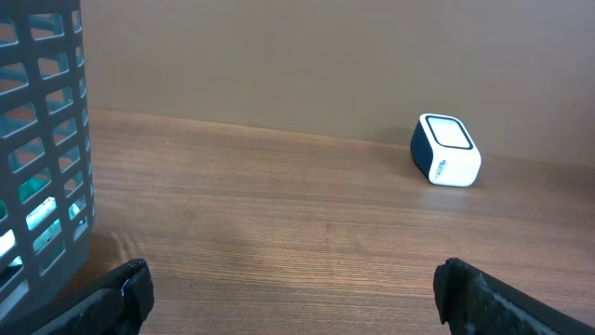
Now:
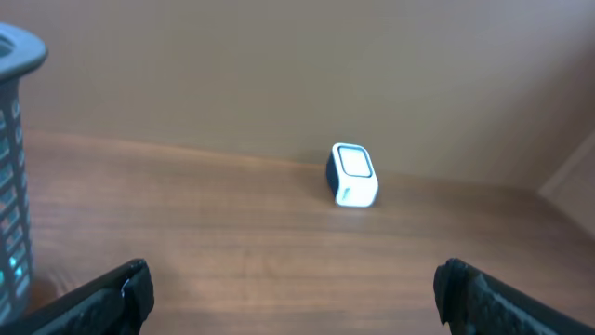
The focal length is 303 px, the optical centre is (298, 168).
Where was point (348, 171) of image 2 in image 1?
[442, 142]
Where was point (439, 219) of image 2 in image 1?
[566, 203]
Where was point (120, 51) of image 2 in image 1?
[190, 20]
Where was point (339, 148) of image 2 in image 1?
[428, 118]
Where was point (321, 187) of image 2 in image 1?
[407, 166]
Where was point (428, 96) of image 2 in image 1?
[538, 52]
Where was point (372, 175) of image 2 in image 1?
[472, 147]
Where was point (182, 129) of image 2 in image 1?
[250, 106]
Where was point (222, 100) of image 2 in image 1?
[292, 69]
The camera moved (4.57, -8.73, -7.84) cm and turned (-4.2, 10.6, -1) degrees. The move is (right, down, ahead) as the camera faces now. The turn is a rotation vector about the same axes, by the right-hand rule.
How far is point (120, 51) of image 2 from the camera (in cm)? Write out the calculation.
Match in image 1: (190, 20)
Lens distortion: small
Without the rotation = (190, 20) rotated by (4.2, -10.6, 1) degrees = (118, -27)
Shift in y = -27 - 51 = -78 px
Pixels from centre = -27 - 168 = -195 px
Depth = (focal length * move down - pixels from centre * move ahead) / shift = (303 * (-8.73) - (-195) * (-7.84)) / (-78) = (-2645.19 - 1528.8) / (-78) = -4173.99 / (-78) = 53.5 cm
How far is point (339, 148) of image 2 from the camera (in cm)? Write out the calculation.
Match in image 1: (428, 118)
Lens distortion: small
Without the rotation = (428, 118) rotated by (4.2, -10.6, 1) degrees = (368, 100)
Shift in y = 100 - 148 = -48 px
Pixels from centre = 100 - 168 = -68 px
Depth = (focal length * move down - pixels from centre * move ahead) / shift = (303 * (-8.73) - (-68) * (-7.84)) / (-48) = (-2645.19 - 533.12) / (-48) = -3178.31 / (-48) = 66.2 cm
